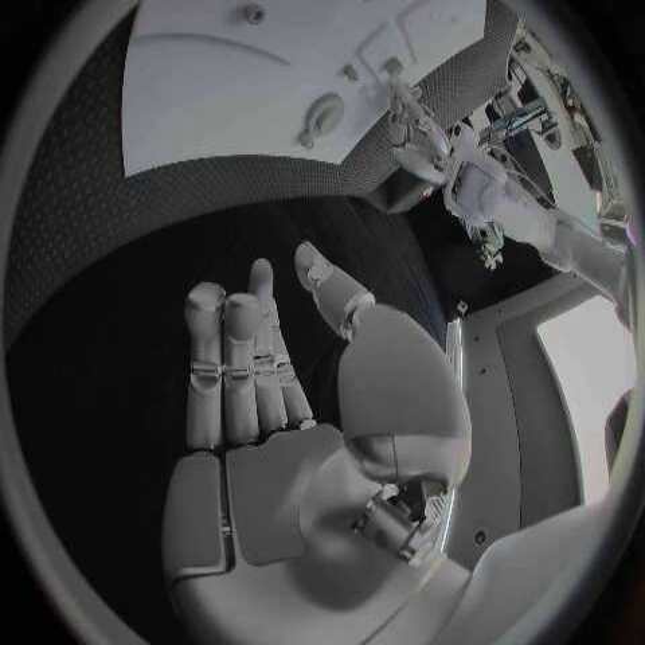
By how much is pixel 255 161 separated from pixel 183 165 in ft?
0.349

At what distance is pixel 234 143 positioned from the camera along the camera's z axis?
0.162 metres

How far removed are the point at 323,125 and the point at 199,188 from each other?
18.0cm

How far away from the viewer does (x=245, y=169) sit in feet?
0.704

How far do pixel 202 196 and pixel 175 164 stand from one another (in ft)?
0.225

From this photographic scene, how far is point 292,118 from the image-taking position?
17.8cm

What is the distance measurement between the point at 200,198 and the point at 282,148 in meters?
0.132

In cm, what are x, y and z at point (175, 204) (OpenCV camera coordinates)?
(-18.4, -12.3, 17.5)

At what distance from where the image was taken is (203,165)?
161 mm

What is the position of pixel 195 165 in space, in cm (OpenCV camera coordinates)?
(-14.1, -14.5, 15.2)

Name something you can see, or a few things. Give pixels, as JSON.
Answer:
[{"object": "board", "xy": [215, 94]}]

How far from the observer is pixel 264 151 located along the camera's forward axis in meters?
0.205

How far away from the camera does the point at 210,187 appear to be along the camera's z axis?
0.197 metres

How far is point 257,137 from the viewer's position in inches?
6.94

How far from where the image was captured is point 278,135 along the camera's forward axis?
192 mm
